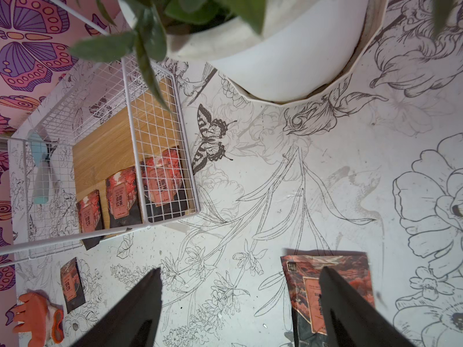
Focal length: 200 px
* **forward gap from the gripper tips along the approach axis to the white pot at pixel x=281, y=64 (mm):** 79
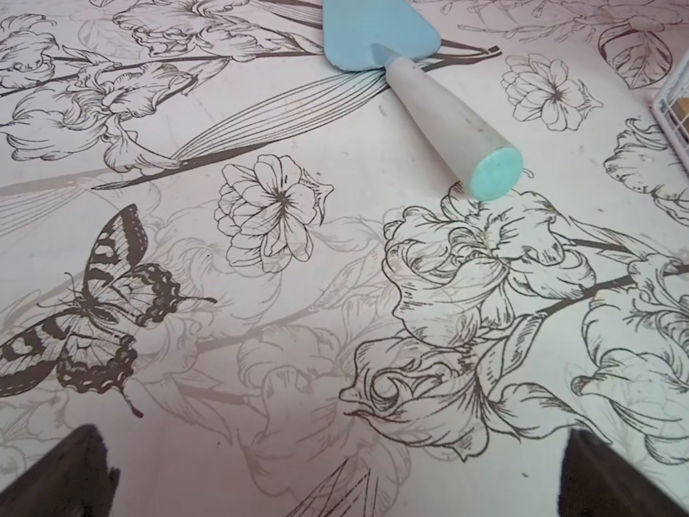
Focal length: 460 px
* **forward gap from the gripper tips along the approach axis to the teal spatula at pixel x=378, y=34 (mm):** 230
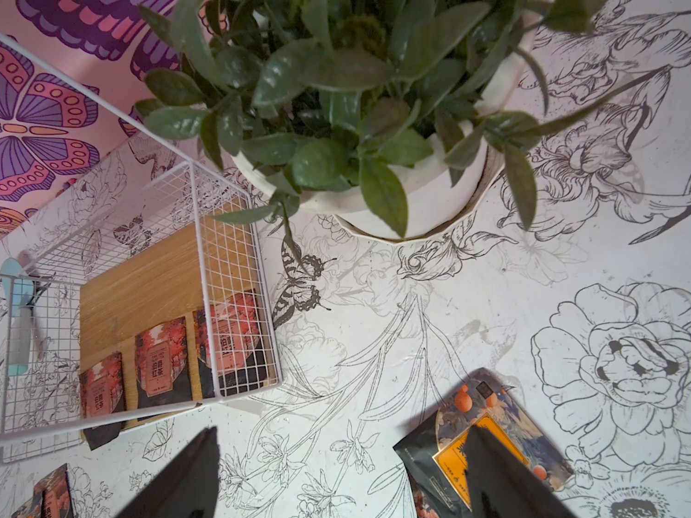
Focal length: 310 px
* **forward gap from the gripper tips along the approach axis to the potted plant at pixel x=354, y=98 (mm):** 49
